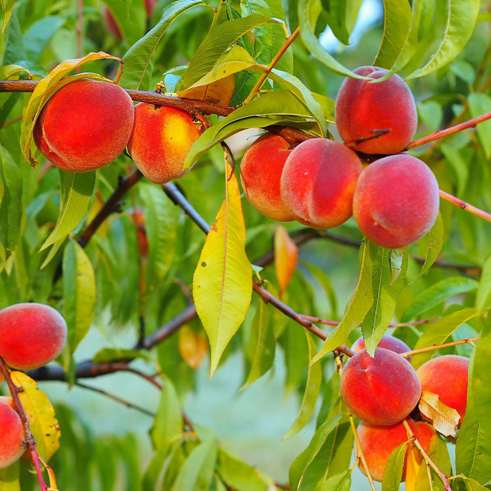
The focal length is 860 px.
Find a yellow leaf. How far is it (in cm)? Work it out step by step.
Location: (223, 275)
Edges: (211, 374), (229, 166)
Span in pixels = √((229 - 211)² + (374 - 166)²) = 209 px
True span ≈ 13.4 cm
Distance from the camera = focal length · true span / span in pixels = 860 · 13.4 / 209 = 55.1 cm
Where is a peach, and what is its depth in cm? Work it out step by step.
Location: (85, 125)
Edges: (43, 152), (129, 96)
Span in pixels = √((129 - 43)² + (152 - 96)²) = 103 px
True span ≈ 6.5 cm
Distance from the camera = focal length · true span / span in pixels = 860 · 6.5 / 103 = 54.3 cm
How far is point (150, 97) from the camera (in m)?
0.56
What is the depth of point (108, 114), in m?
0.54
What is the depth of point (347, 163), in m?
0.50
